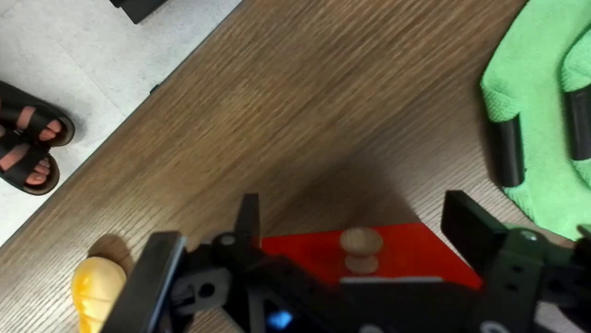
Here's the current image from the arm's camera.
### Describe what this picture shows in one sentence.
A black gripper is held above a wooden table with a red object that has a wooden knob, a green cloth item with black parts and a yellowish object, while someone's sandaled feet are visible on the floor.

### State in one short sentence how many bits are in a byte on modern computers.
A byte has eight bits on modern computers.

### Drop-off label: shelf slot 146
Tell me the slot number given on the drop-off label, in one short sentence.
The drop-off label gives slot 146.

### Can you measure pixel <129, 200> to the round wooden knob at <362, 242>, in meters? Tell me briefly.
Approximately 0.151 meters.

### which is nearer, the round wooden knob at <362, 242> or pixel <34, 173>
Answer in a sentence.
That's the round wooden knob at <362, 242>.

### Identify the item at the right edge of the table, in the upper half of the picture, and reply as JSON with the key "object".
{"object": "green cloth with black handles"}

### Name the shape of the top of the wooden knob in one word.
Round

